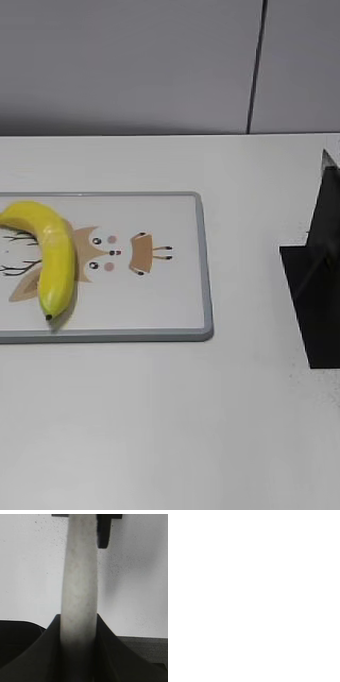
How far back from the lens is the pale knife near (79, 577)? No need to be exact.
3 inches
How far back from the lens is the surface at (20, 542)? No need to be exact.
8 inches
How far back from the lens is the surface at (44, 654)? No need to be exact.
3 inches
How far back from the lens is the surface at (82, 638)? No need to be exact.
3 inches
How far back from the lens is the surface at (113, 548)? No need to be exact.
9 inches
